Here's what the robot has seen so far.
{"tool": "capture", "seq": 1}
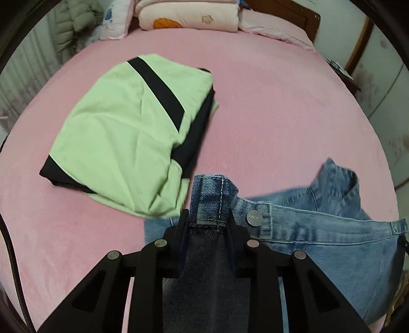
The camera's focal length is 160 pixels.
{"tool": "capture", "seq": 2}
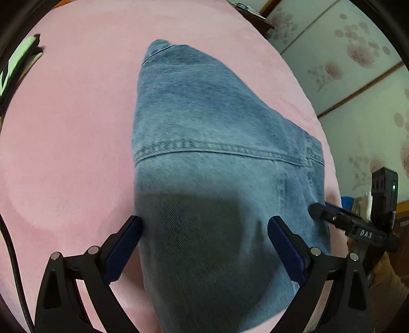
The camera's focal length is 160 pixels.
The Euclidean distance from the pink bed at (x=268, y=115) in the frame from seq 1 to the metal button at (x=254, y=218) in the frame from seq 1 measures 21.4 cm.
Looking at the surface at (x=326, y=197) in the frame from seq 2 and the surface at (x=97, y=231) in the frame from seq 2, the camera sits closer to the surface at (x=97, y=231) in the frame from seq 2.
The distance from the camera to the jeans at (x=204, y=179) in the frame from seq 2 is 11.7 cm.
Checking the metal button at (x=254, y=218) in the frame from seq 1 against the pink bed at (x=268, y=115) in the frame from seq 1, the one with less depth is the metal button.
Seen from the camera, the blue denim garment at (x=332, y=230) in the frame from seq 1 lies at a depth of 16.2 cm.
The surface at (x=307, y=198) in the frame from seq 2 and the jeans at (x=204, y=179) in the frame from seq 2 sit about 15.9 cm from each other.
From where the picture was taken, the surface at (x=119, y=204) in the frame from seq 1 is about 17.1 cm away.
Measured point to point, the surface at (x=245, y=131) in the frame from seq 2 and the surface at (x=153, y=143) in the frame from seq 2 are 8.6 cm apart.
